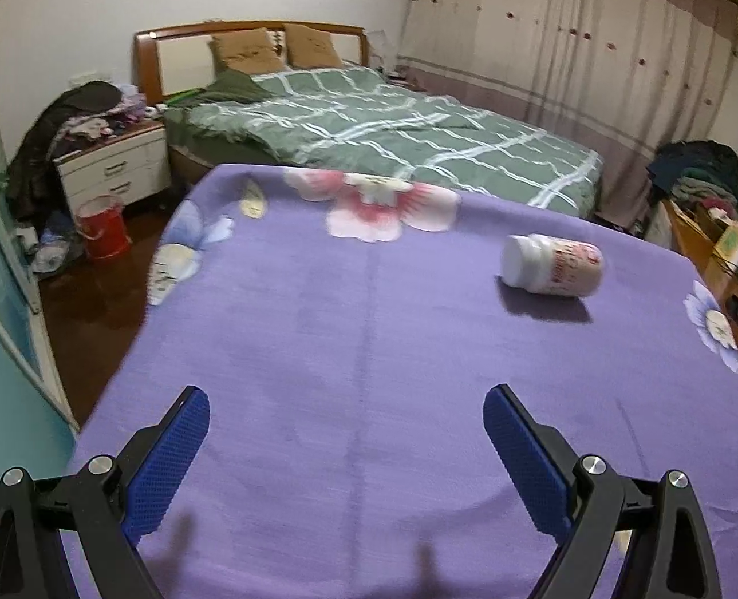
**Question:** I'd like to know which is nearer the camera: the surface at (94,424) or the surface at (468,31).
**Answer:** The surface at (94,424)

**Question:** Tell me the distance between the camera and the surface at (125,322). Report lengths in mm.
**Answer:** 1097 millimetres

**Question:** The surface at (225,435) — depth, in mm?
**Answer:** 150 millimetres

**Question:** Which one's nearer, the surface at (544,61) or the surface at (200,256)?
**Answer:** The surface at (200,256)

**Question:** Between the surface at (125,322) and the surface at (483,433), how far is it, in mm?
**Answer:** 1343 millimetres

**Question:** 100 millimetres: is the surface at (483,433) farther than that from the camera? (yes/no)
**Answer:** Yes

